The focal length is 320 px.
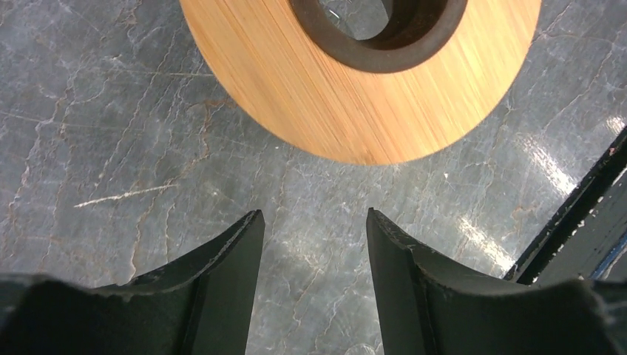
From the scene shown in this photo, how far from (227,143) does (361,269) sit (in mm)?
153

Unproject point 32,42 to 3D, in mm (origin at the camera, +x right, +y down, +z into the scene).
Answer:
(-177, -84, 196)

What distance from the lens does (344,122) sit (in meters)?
0.100

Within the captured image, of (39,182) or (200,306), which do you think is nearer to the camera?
(200,306)

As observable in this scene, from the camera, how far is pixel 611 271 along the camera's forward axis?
33.9cm

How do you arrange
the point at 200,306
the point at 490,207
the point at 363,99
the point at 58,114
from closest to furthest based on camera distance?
the point at 200,306 → the point at 363,99 → the point at 58,114 → the point at 490,207

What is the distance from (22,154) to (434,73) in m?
0.251

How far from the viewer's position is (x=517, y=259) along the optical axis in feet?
1.030

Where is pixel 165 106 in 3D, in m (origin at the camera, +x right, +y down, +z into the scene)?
(-0.105, -0.050, 0.219)

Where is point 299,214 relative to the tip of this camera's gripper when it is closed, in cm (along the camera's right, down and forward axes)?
(-1.4, 1.0, 10.5)

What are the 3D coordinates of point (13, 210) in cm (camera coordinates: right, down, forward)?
(-20.1, 2.1, 20.9)

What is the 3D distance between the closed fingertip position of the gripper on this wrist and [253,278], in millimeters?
39

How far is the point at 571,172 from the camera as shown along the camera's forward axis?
312 mm

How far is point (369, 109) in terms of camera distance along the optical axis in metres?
0.101

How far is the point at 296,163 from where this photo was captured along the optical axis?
0.247 meters

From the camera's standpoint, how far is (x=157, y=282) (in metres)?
0.070

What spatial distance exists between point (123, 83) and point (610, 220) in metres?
0.466

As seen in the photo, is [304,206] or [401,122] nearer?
[401,122]

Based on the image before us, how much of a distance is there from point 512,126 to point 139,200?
1.032ft

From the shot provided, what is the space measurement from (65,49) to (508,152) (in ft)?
1.151

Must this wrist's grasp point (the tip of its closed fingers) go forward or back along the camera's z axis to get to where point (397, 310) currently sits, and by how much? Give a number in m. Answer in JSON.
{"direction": "back", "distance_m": 0.054}

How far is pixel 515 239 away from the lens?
0.309 m

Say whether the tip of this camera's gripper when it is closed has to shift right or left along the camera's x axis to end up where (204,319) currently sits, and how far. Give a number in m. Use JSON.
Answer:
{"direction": "left", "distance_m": 0.024}

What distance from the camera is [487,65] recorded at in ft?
0.353

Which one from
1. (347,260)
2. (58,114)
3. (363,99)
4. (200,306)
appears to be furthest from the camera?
(347,260)

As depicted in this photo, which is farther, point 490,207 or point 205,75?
point 490,207

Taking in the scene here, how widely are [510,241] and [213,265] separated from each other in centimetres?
31.2
